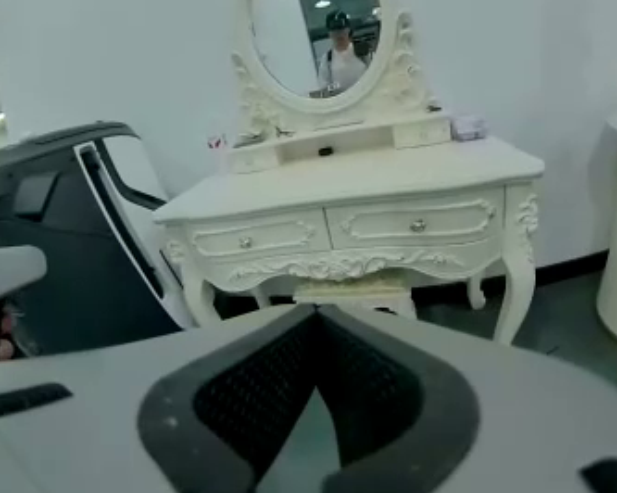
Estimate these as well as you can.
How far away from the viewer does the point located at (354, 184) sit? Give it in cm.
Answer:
The image puts the point located at (354, 184) at a depth of 61 cm.
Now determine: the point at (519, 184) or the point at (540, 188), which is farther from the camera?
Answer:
Of the point at (519, 184) and the point at (540, 188), the one farther from the camera is the point at (540, 188).
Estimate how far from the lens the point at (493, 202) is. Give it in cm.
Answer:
The depth of the point at (493, 202) is 52 cm.
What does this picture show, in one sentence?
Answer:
A gripper's-eye view of an ornate cream dressing table with an oval mirror, set against a plain wall.
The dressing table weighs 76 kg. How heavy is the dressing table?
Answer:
76 kg
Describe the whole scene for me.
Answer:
A cream vanity table with carved trim, two drawers and an oval mirror stands against a pale wall, with a stool tucked under it. The mirror reflects a person in dark headgear and a light top, and a few small items sit on the tabletop. A dark panel with a white frame leans at the left, and the gripper's jaws fill the bottom of the view.
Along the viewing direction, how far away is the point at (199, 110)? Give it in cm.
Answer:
The camera sees the point at (199, 110) at a depth of 90 cm.
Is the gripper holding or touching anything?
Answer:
No, nothing visible
